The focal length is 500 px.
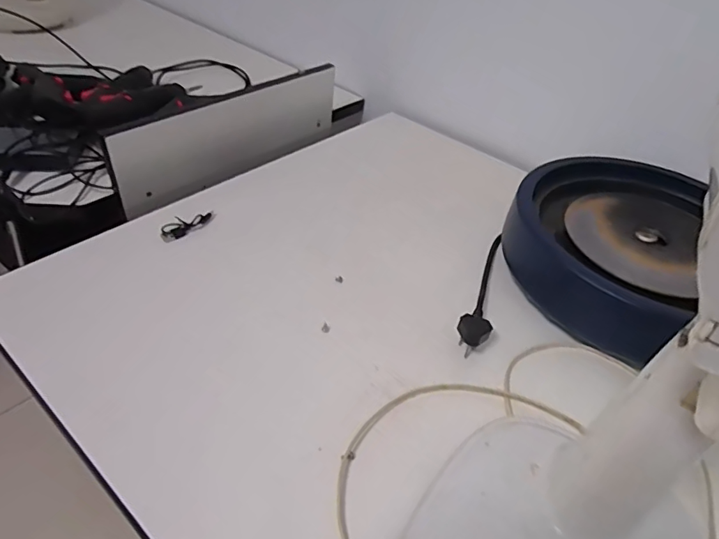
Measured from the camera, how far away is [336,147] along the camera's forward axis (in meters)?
0.74

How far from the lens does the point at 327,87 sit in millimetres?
819

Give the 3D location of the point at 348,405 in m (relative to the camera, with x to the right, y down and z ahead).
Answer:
(-0.010, 0.120, 0.436)

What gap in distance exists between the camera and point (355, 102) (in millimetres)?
918

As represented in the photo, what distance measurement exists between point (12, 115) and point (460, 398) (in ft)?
2.35

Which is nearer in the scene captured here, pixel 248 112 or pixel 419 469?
pixel 419 469

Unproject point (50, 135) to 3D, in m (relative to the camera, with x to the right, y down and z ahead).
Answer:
(-0.424, -0.185, 0.682)

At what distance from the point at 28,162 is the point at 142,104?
18.8 centimetres

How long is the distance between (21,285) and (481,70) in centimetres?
133.8

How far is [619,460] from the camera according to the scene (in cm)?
27.6

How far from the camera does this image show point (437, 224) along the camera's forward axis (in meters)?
0.61

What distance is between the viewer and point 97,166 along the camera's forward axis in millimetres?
669

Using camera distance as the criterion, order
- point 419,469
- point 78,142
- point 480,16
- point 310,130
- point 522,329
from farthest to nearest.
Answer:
point 480,16
point 310,130
point 78,142
point 522,329
point 419,469

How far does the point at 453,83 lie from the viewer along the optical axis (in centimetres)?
150.8

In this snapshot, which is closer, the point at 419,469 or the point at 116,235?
the point at 419,469

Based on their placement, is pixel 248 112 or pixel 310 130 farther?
pixel 310 130

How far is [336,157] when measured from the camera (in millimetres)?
717

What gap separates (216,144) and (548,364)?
1.731 ft

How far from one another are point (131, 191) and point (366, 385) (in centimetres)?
41.2

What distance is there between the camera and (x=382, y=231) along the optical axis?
1.936 feet

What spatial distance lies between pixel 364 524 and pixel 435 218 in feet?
1.19

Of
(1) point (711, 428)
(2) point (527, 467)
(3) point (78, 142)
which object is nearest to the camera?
(1) point (711, 428)

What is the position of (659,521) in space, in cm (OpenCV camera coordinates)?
(20.4, 17.2, 33.8)
